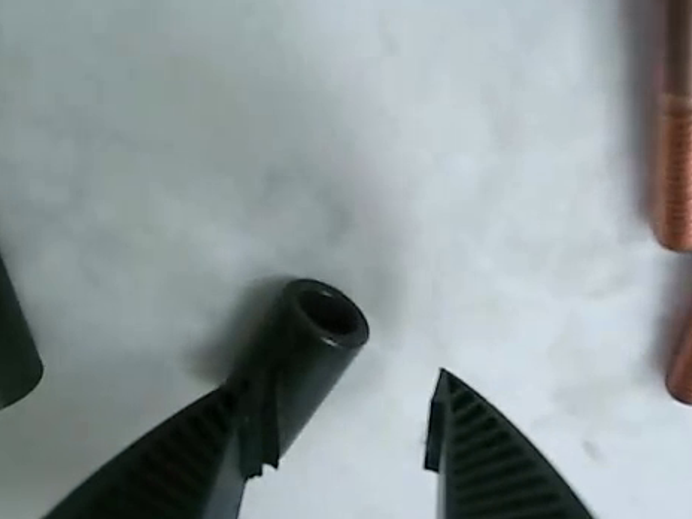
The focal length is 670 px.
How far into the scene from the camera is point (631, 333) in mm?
122

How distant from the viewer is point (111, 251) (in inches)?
4.31

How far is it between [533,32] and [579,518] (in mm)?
66

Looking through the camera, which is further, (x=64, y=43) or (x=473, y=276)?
(x=473, y=276)

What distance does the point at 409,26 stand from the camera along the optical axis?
0.093m

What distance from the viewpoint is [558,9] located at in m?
0.094

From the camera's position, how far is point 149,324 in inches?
4.60

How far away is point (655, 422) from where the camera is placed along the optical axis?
0.134 m

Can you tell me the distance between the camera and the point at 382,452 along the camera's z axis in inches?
5.47

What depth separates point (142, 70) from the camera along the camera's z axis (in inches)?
3.73

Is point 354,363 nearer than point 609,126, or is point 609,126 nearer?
point 609,126

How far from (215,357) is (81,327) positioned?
0.024 m

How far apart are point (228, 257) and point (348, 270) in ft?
0.066

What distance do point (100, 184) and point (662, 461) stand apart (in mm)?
122

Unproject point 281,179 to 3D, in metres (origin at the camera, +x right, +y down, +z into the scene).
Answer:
(-0.010, -0.012, 0.103)

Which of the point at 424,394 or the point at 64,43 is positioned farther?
the point at 424,394

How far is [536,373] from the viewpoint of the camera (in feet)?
0.413

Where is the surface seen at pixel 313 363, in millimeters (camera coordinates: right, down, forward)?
(-6, 18, 115)

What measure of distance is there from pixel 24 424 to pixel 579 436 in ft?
0.359

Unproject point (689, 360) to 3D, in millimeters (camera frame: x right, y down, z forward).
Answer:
(59, 17, 118)
